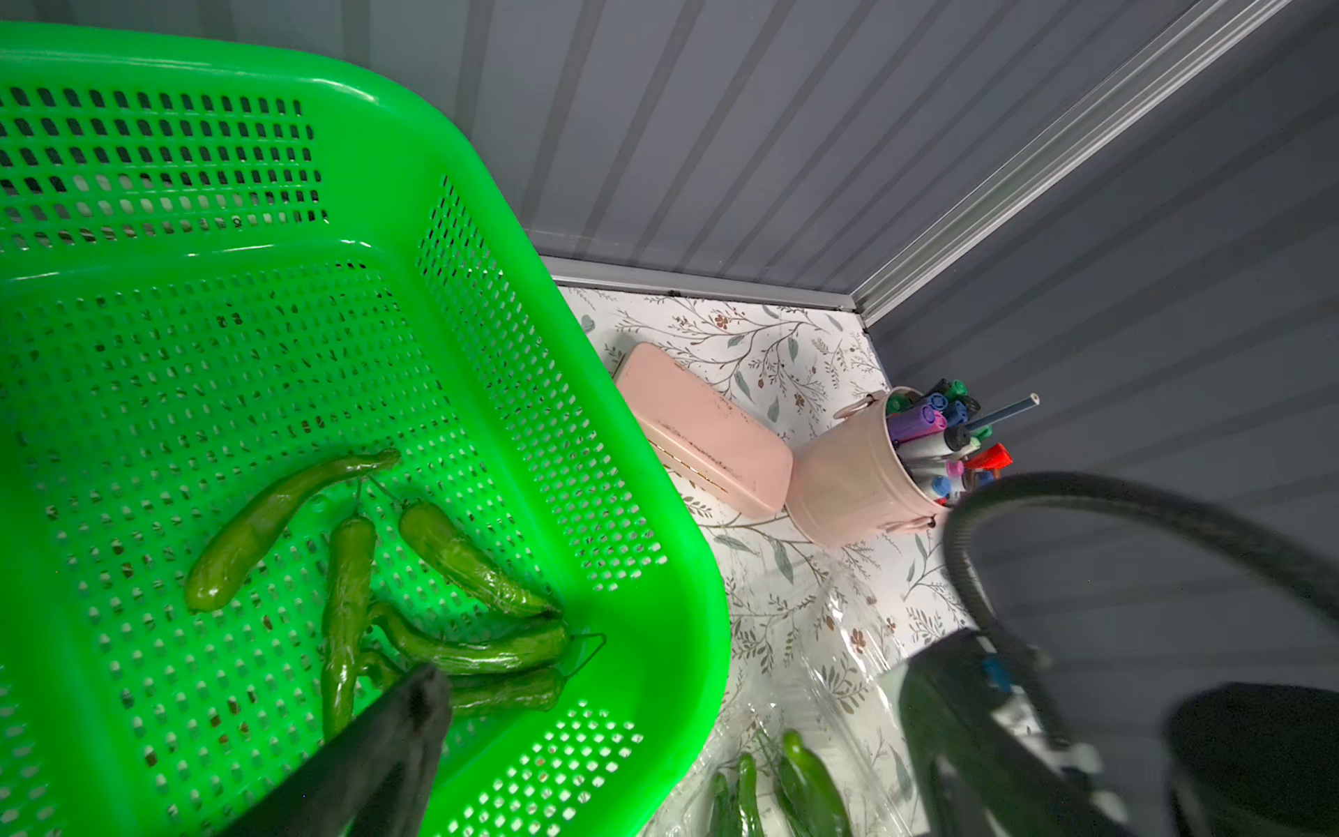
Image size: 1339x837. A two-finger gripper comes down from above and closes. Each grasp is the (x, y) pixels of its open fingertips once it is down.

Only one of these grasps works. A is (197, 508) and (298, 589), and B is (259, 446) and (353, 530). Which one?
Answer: A

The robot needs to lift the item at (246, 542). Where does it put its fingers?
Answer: [[238, 506], [299, 546]]

